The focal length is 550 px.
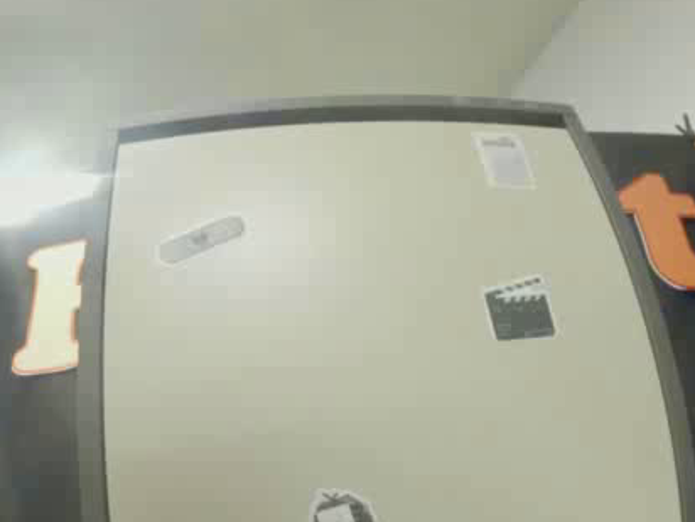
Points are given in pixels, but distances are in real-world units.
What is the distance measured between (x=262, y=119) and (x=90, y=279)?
183mm

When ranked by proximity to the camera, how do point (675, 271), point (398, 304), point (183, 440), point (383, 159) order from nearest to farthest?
1. point (183, 440)
2. point (398, 304)
3. point (383, 159)
4. point (675, 271)

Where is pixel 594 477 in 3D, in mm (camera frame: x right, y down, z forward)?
(143, 130, 267)

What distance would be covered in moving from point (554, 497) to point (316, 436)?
0.138 metres

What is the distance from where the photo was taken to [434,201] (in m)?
0.365

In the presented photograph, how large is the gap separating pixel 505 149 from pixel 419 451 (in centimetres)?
26.1

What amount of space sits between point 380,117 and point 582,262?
0.188 meters

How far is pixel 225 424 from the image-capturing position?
27.2 cm

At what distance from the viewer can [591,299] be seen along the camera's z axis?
0.331m

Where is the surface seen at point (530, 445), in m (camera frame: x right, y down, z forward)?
(0.102, 0.111, 0.276)

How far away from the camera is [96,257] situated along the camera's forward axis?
1.069 ft

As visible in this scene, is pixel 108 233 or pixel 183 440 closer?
pixel 183 440

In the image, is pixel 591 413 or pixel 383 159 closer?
pixel 591 413

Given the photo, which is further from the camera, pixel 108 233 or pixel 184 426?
pixel 108 233

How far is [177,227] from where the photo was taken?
342 millimetres

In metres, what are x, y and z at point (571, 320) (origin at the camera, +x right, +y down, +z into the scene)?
(0.138, 0.035, 0.321)

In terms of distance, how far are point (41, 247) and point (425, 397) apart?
3.467 ft

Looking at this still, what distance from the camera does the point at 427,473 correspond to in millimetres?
264

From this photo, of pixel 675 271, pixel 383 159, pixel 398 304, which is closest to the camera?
pixel 398 304

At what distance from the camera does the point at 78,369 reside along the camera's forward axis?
28.4 cm

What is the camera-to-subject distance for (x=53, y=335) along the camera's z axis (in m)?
0.904

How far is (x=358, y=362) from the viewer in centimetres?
29.7

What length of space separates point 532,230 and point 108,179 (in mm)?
290
